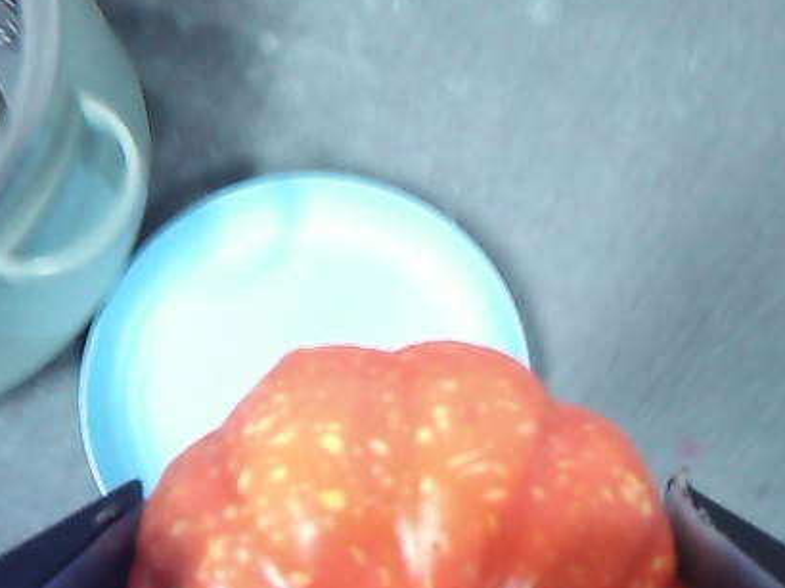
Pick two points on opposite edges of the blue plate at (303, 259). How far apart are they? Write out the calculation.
Physical span: about 18.6 cm
Edge pixels: (80, 376), (473, 242)
Span in the image = sqrt((473 - 80)^2 + (376 - 242)^2) = 415 px
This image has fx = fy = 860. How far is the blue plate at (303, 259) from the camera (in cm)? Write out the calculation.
Distance from the camera = focal length * physical span / span in the image = 860 * 18.6 / 415 = 38.5 cm
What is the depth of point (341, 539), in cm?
10.1
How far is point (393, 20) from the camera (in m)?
0.446
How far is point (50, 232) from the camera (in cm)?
30.7
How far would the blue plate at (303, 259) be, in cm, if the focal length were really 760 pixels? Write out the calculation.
Distance from the camera = focal length * physical span / span in the image = 760 * 18.6 / 415 = 34.1 cm
